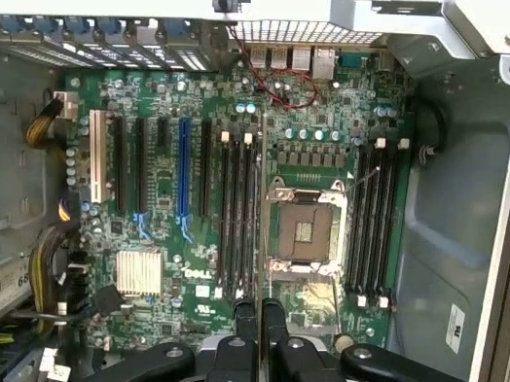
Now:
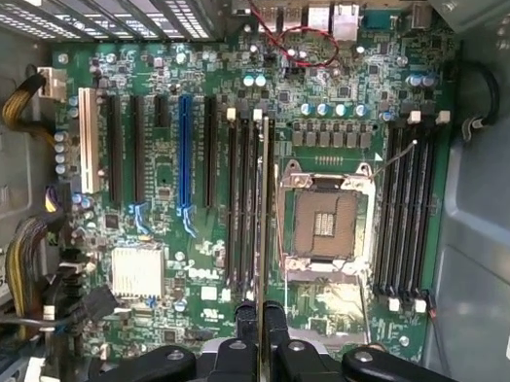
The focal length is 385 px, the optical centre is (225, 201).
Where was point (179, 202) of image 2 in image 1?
[178, 211]
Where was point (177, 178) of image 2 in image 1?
[176, 190]
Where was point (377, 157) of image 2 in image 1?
[349, 175]
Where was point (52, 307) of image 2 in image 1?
[64, 304]
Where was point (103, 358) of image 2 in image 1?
[106, 349]
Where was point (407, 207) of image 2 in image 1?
[373, 218]
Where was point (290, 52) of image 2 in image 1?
[277, 84]
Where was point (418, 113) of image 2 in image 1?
[383, 139]
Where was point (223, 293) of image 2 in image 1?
[215, 291]
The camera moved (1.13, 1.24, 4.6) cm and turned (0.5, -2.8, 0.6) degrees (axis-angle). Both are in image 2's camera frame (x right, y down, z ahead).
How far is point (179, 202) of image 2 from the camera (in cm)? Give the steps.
In image 1: (178, 211)
Lens distortion: small
Without the rotation = (178, 211) rotated by (-0.5, 2.8, -0.6) degrees = (197, 215)
Shift in x = 197 - 179 = 18 px
Pixels from centre = 197 - 225 = -28 px
Depth = (focal length * move right - pixels from centre * move ahead) / shift = (385 * 1.13 - (-28) * 4.6) / 18 = (435.05 - (-128.8)) / 18 = 563.85 / 18 = 31.3 cm
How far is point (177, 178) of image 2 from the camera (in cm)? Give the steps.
In image 1: (176, 190)
Lens distortion: small
Without the rotation = (176, 190) rotated by (-0.5, 2.8, -0.6) degrees = (195, 194)
Shift in x = 195 - 177 = 18 px
Pixels from centre = 195 - 225 = -30 px
Depth = (focal length * move right - pixels from centre * move ahead) / shift = (385 * 1.13 - (-30) * 4.6) / 18 = (435.05 - (-138)) / 18 = 573.05 / 18 = 31.8 cm
